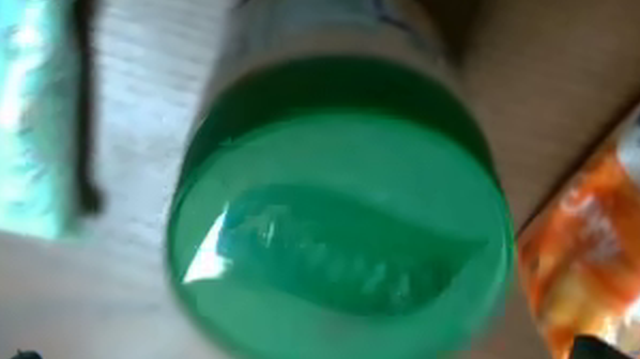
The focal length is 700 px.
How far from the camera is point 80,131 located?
21.2cm

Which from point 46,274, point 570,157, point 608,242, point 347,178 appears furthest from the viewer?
point 46,274

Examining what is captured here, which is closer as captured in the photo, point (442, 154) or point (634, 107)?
point (442, 154)

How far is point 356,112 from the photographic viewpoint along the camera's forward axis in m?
0.121

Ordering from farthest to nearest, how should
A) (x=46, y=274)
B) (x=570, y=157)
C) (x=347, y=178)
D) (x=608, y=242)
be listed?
(x=46, y=274), (x=570, y=157), (x=608, y=242), (x=347, y=178)

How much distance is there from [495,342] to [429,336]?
0.433ft

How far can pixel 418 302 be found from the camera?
134mm

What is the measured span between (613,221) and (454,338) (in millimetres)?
77

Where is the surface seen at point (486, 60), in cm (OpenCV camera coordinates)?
(4.8, -3.4, 19.9)

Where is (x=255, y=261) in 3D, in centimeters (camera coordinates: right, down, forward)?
(-1.2, 1.5, 12.9)

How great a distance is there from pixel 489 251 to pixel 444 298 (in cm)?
1.2

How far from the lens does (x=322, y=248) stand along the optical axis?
0.128 meters

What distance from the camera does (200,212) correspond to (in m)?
0.127

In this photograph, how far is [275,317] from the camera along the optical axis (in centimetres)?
13.6

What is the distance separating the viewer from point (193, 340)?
26.0cm

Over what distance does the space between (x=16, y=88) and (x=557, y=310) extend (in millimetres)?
159

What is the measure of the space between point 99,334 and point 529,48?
0.182 meters

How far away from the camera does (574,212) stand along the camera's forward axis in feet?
0.682

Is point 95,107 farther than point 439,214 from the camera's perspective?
Yes

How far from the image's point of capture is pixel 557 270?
0.207 meters

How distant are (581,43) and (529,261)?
0.069 metres

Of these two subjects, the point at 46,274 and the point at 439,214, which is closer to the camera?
the point at 439,214

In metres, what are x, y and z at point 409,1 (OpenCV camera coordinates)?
(0.023, -0.047, 0.180)
